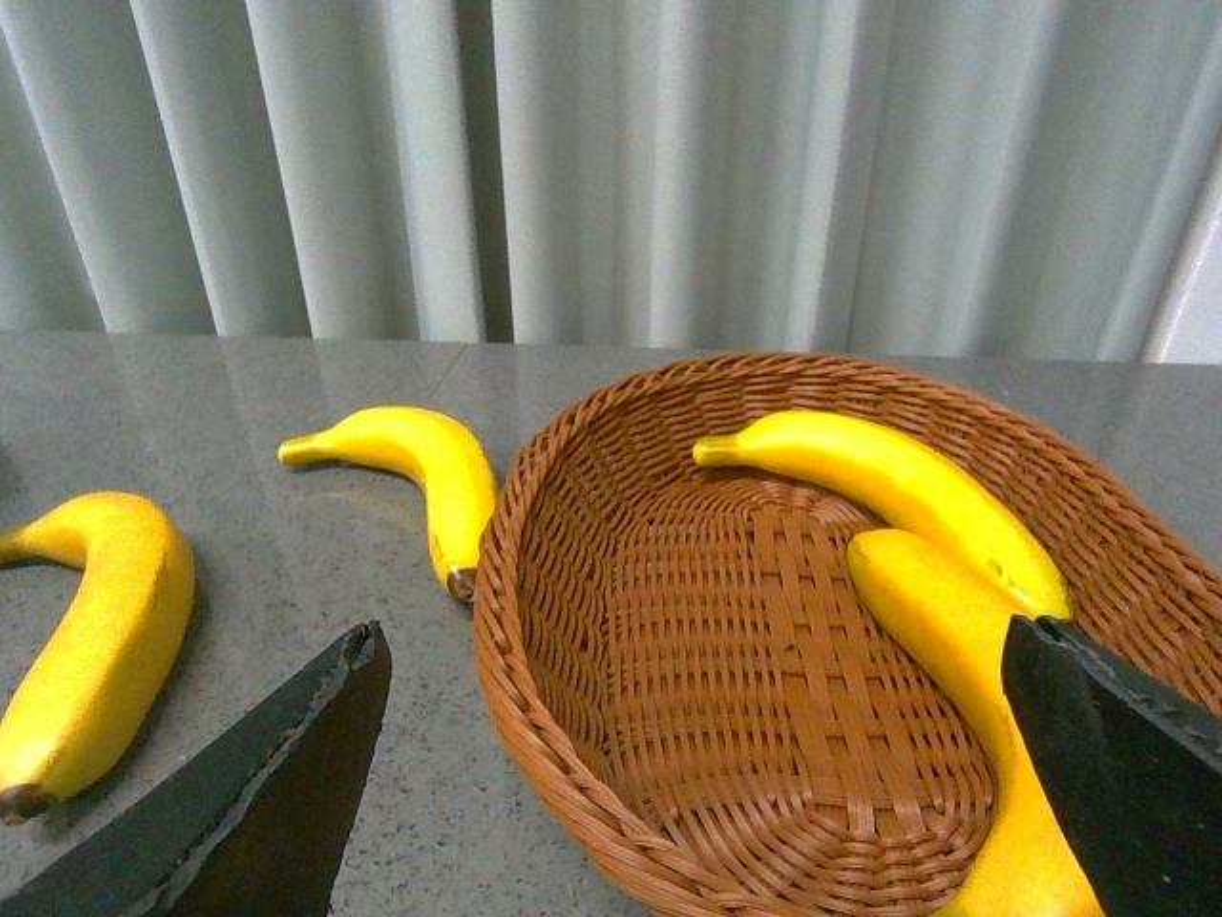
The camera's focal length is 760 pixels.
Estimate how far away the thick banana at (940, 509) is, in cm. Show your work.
Real span ≈ 15.7 cm
Endpoints: (748, 426), (1049, 556)
Apparent span = √((1049 − 748)² + (556 − 426)²) = 328 px
Depth = focal length × real span / apparent span = 760 × 15.7 / 328 = 36.4 cm
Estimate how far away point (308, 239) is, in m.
0.612
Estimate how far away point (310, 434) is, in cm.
49.2
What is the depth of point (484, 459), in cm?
39.4
